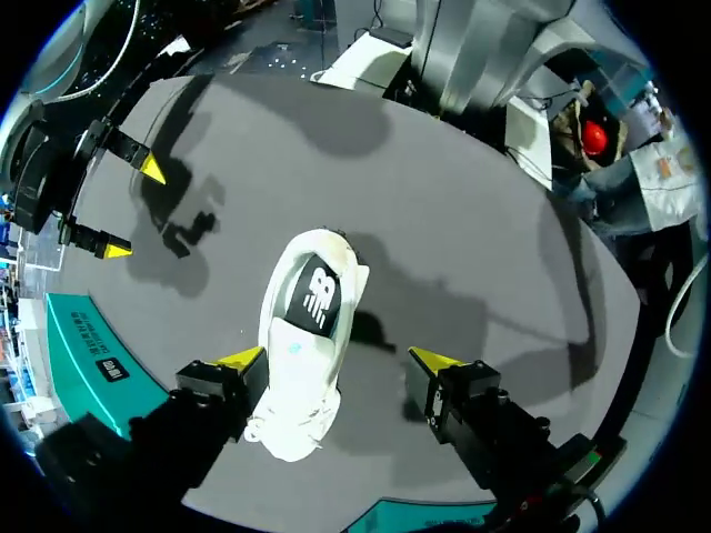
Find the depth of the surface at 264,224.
about 30.2cm
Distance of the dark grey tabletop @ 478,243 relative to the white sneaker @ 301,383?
about 27.8cm
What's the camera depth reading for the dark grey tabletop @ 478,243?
about 28.8cm
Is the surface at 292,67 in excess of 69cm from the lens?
yes
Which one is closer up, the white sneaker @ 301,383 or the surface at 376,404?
the white sneaker @ 301,383
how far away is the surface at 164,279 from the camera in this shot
about 30.0cm
